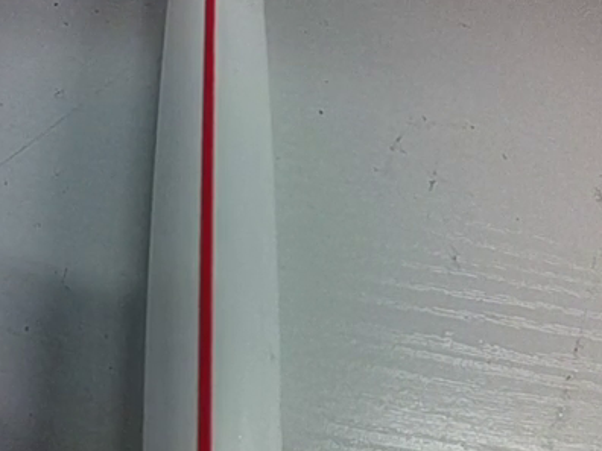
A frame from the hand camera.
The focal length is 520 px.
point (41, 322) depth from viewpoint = 10.4 centimeters
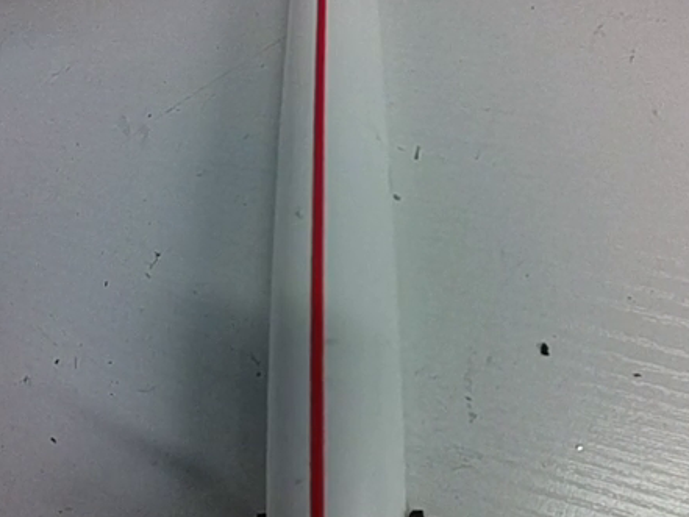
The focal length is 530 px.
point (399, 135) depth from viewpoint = 13.1 centimeters
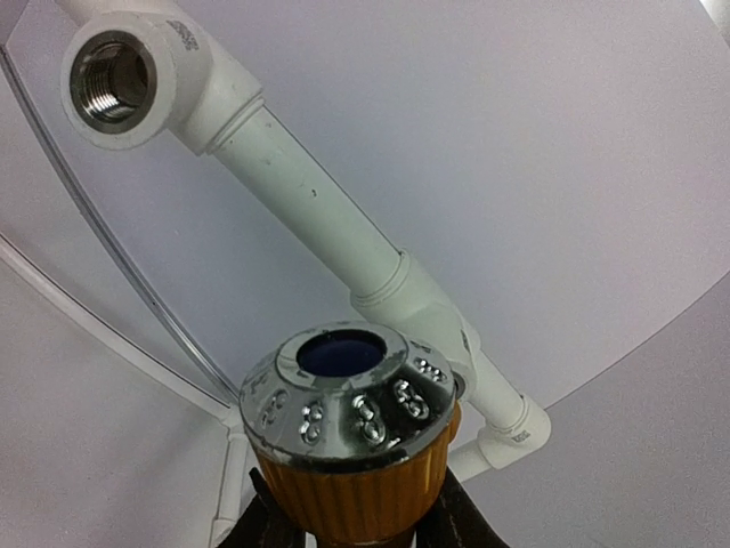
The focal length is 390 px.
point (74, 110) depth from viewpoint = 8.2 centimeters
